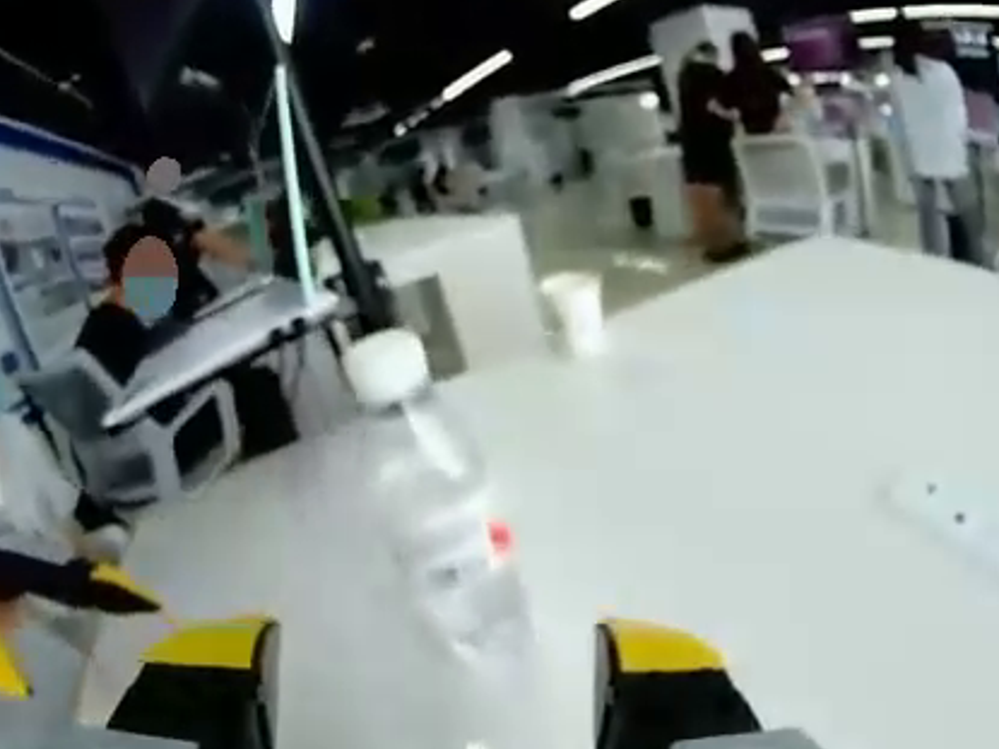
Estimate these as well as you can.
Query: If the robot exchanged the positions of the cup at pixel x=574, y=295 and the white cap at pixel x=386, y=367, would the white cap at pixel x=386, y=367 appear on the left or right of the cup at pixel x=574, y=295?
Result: Right.
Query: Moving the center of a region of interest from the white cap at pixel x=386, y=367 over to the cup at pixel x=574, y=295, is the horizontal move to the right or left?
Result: Right.
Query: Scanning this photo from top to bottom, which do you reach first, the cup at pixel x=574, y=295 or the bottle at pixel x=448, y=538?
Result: The cup.
